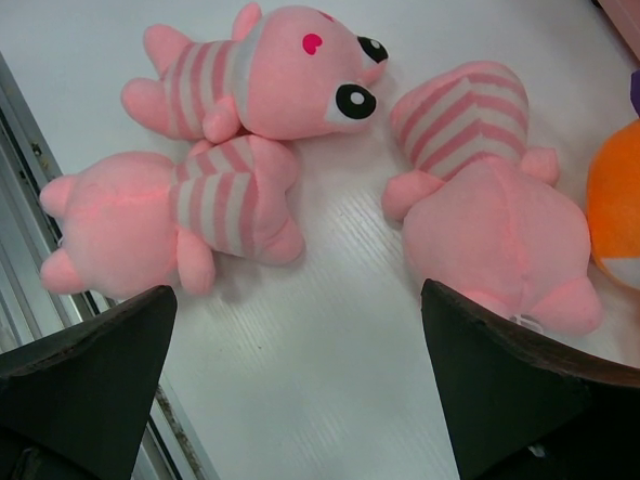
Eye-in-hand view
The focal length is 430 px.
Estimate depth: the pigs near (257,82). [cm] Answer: 29.3 cm
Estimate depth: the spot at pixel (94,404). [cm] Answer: 9.3 cm
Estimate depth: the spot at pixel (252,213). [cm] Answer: 28.9 cm
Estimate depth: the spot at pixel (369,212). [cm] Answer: 34.3 cm
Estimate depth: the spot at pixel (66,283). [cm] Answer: 30.3 cm
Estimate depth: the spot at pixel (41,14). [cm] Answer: 45.7 cm
